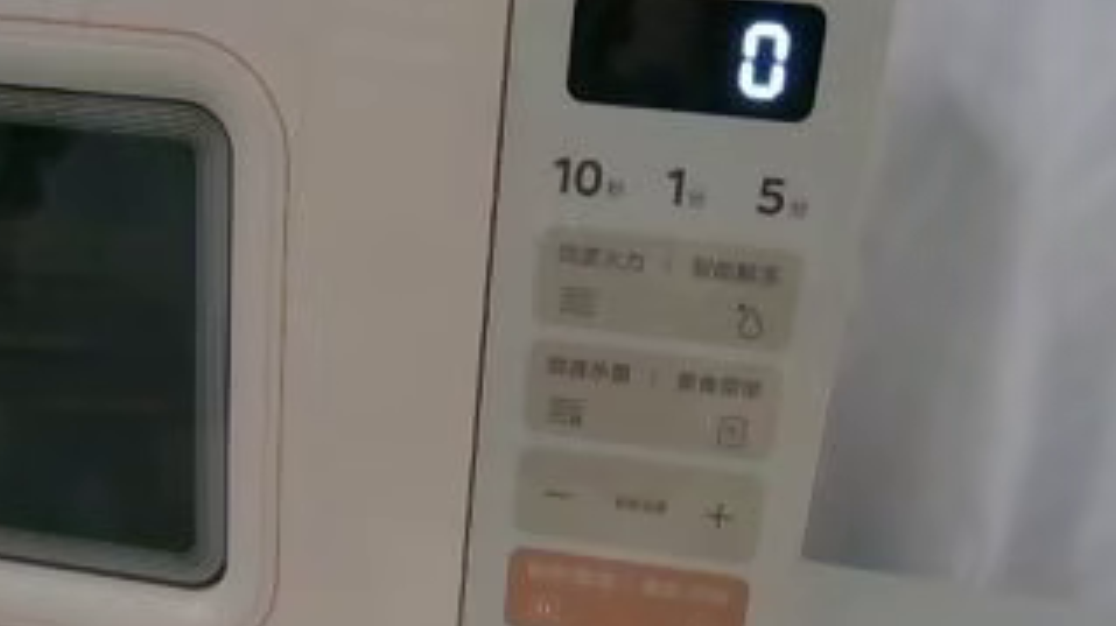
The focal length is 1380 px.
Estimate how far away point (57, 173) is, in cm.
33.4
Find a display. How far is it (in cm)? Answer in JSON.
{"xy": [694, 54], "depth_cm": 29.4}
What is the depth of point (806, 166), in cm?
29.9
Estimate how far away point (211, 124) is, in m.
0.323
